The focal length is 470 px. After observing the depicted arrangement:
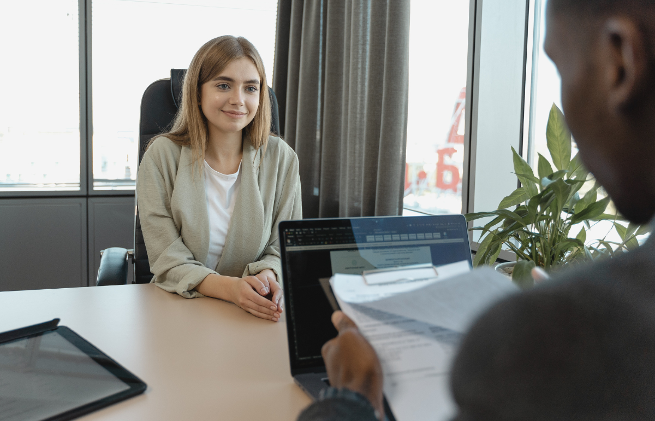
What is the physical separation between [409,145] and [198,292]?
128 centimetres

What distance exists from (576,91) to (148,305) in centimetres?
102

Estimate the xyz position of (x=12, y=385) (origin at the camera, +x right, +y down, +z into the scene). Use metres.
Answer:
(-0.46, 0.25, 0.69)

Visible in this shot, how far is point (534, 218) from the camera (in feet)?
3.28

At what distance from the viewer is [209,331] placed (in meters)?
0.95

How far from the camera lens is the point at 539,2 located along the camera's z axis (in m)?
1.63

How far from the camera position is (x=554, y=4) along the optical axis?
0.32m

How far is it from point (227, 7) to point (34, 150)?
4.69 feet

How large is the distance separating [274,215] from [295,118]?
4.21 feet

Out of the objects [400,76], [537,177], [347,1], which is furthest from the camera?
[347,1]

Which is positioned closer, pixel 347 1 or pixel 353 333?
pixel 353 333

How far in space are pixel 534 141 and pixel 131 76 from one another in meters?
2.30

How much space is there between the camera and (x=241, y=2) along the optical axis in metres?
3.01

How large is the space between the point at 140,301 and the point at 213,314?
20cm

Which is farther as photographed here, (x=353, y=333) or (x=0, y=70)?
(x=0, y=70)

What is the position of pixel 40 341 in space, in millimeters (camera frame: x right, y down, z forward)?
(-506, 230, 836)

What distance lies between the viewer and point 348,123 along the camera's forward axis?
6.76 ft

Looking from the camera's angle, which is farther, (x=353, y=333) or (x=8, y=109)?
(x=8, y=109)

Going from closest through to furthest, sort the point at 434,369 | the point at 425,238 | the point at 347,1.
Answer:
the point at 434,369 → the point at 425,238 → the point at 347,1

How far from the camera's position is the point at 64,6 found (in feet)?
8.87

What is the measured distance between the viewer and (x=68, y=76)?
2736 millimetres

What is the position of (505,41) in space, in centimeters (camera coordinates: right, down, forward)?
(63, -60, 168)

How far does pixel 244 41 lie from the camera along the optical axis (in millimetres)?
1515
